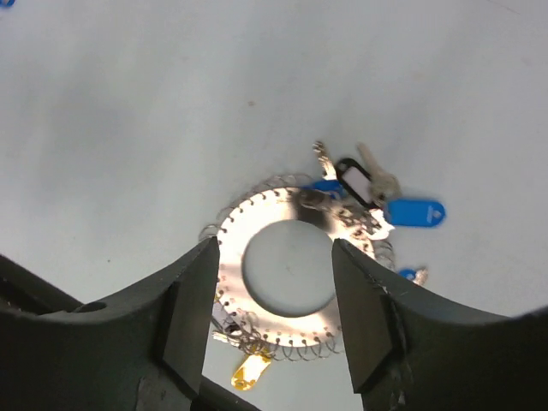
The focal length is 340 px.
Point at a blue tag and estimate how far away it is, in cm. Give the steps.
Position in the image: (404, 211)
Endpoints: (386, 211), (444, 214)
Size in pixels = sqrt((444 - 386)**2 + (214 - 211)**2) = 58 px
Actual size ~ 4.6 cm
Distance = focal length * actual size / size in pixels = 340 * 4.6 / 58 = 27.0 cm
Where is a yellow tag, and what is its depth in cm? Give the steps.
Position in the image: (246, 376)
Endpoints: (241, 365), (258, 377)
Size in pixels = sqrt((258 - 241)**2 + (377 - 365)**2) = 21 px
Actual size ~ 2.0 cm
Distance = focal length * actual size / size in pixels = 340 * 2.0 / 21 = 32.4 cm
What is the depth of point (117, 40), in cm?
30.0
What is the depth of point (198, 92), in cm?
29.2
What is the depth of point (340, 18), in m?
0.266
